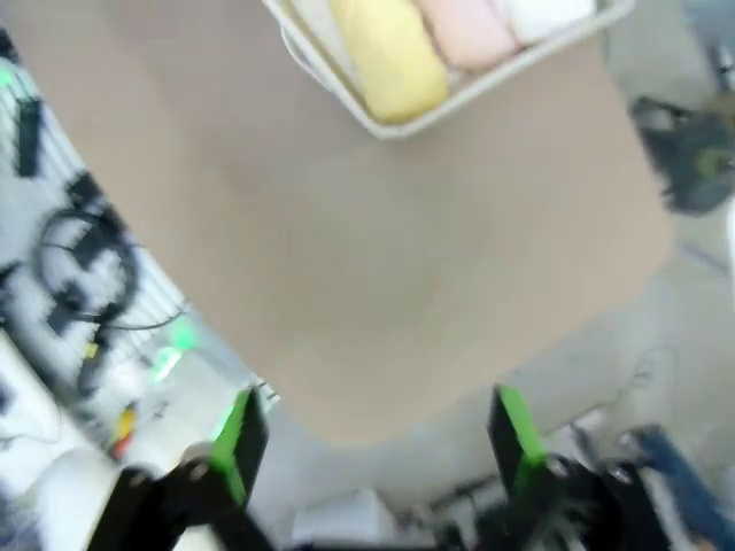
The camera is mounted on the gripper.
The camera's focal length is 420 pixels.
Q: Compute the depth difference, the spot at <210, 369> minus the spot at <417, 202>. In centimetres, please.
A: Roughly 22.7cm.
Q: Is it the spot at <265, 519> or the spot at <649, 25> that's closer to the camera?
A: The spot at <649, 25>.
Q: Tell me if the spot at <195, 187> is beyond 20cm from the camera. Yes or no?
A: Yes.
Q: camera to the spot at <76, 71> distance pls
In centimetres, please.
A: Roughly 38.4cm.
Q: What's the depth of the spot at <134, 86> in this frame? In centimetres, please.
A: Roughly 40.0cm.
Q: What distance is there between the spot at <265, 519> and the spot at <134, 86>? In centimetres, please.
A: Roughly 230.3cm.
